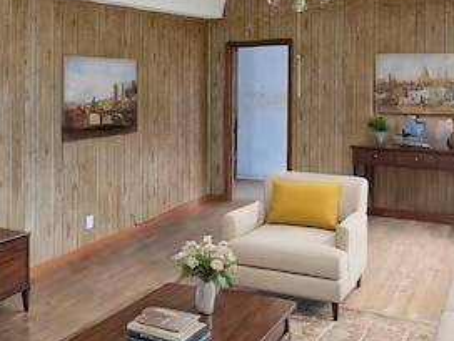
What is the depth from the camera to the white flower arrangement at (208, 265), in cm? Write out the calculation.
Opposite edges: (173, 261), (237, 261)
Physical size across the line of sight ≈ 30.3 cm
Size in pixels = 237 − 173 = 64 px
Focal length ≈ 660 px
Distance from the camera = focal length × physical size / size in pixels = 660 × 30.3 / 64 = 312.5 cm
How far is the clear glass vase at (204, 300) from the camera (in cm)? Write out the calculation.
Opposite edges: (208, 281), (203, 315)
Physical size across the line of sight ≈ 16.5 cm
Size in pixels = √((208 − 203)² + (315 − 281)²) = 34 px
Distance from the camera = focal length × physical size / size in pixels = 660 × 16.5 / 34 = 320.3 cm
